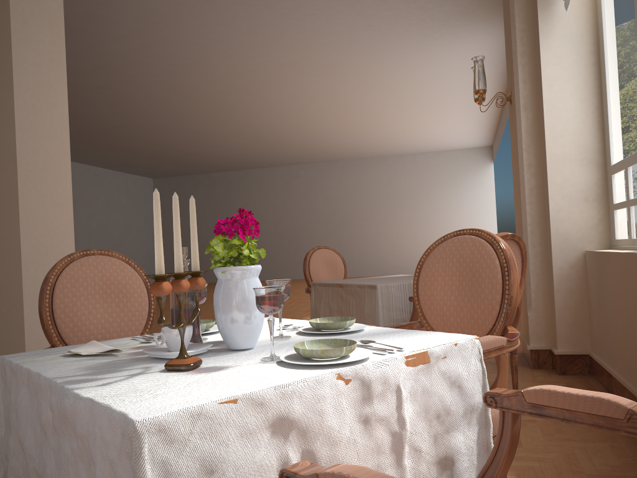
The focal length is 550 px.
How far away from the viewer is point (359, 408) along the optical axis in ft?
3.10

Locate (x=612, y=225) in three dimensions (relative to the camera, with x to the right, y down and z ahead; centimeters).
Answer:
(183, -13, 343)

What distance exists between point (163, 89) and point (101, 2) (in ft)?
11.3

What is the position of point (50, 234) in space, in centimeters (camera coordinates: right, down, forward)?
(-240, -10, 495)

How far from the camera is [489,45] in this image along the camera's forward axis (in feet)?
28.6

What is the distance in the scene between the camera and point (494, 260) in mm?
1725

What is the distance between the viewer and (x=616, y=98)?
127 inches

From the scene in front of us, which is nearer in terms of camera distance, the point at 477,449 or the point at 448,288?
the point at 477,449

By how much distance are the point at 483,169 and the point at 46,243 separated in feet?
49.6

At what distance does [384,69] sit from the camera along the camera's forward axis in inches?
377

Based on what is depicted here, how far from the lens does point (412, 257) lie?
18281 millimetres

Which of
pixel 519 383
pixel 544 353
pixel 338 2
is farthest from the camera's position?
pixel 338 2

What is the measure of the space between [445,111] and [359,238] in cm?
675

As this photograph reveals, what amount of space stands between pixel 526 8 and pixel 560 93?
70 centimetres

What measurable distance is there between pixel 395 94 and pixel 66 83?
24.0 feet

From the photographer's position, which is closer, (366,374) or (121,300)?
(366,374)

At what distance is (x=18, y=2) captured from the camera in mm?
4737

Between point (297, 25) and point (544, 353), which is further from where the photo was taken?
point (297, 25)

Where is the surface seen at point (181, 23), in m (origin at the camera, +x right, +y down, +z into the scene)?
(-1.80, -2.94, 7.29)

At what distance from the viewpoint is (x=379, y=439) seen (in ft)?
3.18

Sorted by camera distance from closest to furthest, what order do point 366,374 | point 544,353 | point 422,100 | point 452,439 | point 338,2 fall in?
point 366,374 < point 452,439 < point 544,353 < point 338,2 < point 422,100

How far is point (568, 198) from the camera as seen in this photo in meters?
3.56

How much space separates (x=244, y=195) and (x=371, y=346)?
18983 mm
